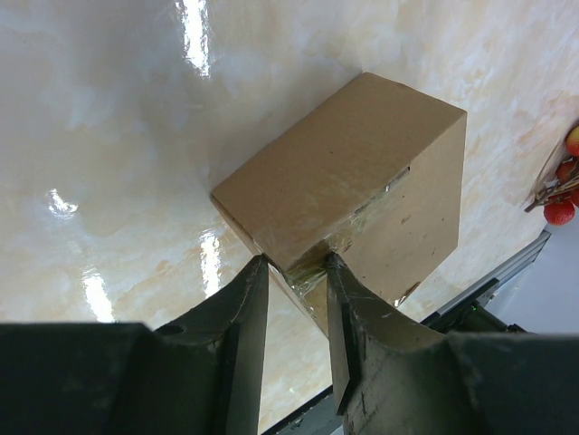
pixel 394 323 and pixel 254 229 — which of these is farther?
pixel 254 229

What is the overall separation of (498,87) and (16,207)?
0.32m

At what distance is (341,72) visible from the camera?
0.17 metres

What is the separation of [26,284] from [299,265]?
0.11 metres

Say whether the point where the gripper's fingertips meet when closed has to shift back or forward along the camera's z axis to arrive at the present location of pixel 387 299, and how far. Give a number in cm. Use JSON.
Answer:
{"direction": "forward", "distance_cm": 5.6}

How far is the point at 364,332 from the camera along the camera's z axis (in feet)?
0.23

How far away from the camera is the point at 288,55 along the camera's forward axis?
0.15 metres

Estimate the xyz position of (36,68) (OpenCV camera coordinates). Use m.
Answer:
(-0.076, -0.044, 0.103)

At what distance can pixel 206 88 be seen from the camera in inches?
5.40

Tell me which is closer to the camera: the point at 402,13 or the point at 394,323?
the point at 394,323

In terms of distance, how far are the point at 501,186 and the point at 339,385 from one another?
1.296 ft

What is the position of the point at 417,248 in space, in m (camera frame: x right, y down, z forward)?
(0.067, 0.017, 0.193)

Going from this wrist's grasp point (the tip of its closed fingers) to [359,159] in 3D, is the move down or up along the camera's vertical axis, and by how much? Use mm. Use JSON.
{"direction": "up", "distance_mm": 43}

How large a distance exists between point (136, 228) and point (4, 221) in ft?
0.15

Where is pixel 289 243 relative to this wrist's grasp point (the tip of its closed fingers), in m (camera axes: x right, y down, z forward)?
(-0.003, -0.010, -0.015)

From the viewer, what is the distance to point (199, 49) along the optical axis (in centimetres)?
12.8

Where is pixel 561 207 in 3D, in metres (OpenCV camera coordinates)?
(0.383, -0.016, 0.501)

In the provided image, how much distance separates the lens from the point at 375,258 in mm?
170

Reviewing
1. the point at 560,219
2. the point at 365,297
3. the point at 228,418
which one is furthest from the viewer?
the point at 560,219

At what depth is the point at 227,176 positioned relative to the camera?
0.17 meters

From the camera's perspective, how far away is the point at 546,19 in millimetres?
267

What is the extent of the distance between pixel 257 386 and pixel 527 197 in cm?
52.5

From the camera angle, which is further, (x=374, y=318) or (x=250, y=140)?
(x=250, y=140)

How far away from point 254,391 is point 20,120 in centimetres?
10.7

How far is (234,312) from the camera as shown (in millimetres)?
86

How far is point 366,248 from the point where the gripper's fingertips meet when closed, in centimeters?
3.3

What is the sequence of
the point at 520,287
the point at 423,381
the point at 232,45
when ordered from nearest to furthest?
the point at 423,381 < the point at 232,45 < the point at 520,287
